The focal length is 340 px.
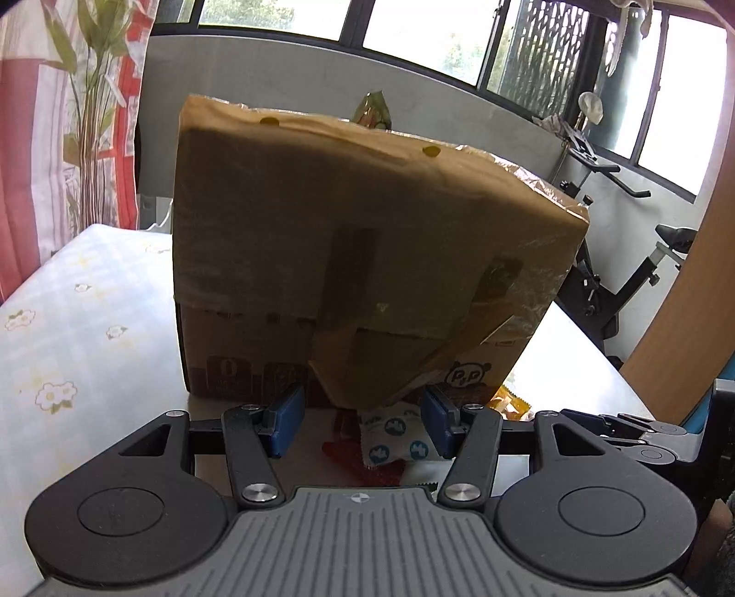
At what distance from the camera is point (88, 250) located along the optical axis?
395mm

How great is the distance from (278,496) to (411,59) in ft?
5.916

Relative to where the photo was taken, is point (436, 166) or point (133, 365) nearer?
point (436, 166)

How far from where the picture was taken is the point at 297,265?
204 millimetres

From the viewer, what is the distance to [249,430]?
0.281ft

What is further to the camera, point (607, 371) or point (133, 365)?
point (607, 371)

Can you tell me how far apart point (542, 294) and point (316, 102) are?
135.7cm

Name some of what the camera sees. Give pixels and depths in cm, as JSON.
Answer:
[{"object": "white-and-blue packet", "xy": [395, 448], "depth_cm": 23.5}]

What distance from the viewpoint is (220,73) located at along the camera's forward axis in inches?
41.48

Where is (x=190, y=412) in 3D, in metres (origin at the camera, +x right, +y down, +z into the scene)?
(-0.138, 0.083, 0.247)

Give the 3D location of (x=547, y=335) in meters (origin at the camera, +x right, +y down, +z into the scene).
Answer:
(0.308, 0.041, 0.506)

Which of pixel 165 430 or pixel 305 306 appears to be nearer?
pixel 165 430

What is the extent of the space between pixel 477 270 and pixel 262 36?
151.1cm

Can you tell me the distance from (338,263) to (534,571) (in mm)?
188

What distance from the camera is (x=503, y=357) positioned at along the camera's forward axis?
0.290m

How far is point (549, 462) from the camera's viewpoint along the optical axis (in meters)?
0.064

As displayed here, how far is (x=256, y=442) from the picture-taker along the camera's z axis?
0.263ft

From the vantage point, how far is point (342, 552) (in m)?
0.046
